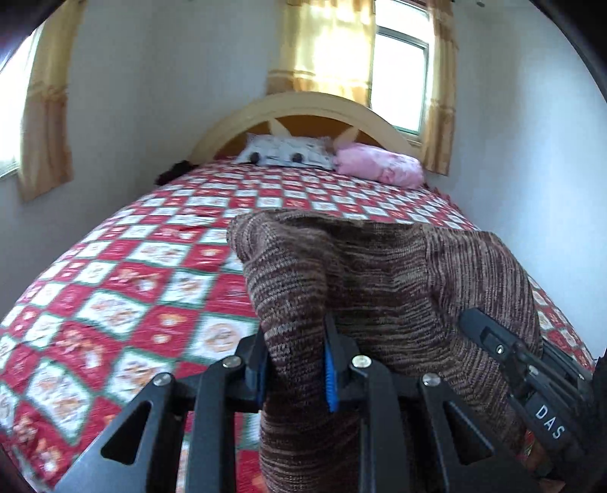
**I'm trying to tell which is farther from the camera, the surface at (318, 285) or the brown knitted garment located at (379, 280).**
The brown knitted garment located at (379, 280).

**How far into the scene is the pink pillow located at (379, 165), counting from the camera?**
125 centimeters.

**In terms of distance to the camera, which is greater: the surface at (213, 184) or the arched headboard located at (303, 109)?**
The arched headboard located at (303, 109).

**What is the depth value of the white pillow located at (284, 151)?**
134 centimeters.

**How far away from the viewer does the surface at (353, 153) sit?**
132 centimeters.

**Tell me if the surface at (466, 235) is nearer to the camera than 25 centimeters.**
Yes.

**Tell which is farther away: the surface at (355, 141) or the surface at (156, 351).**
The surface at (355, 141).

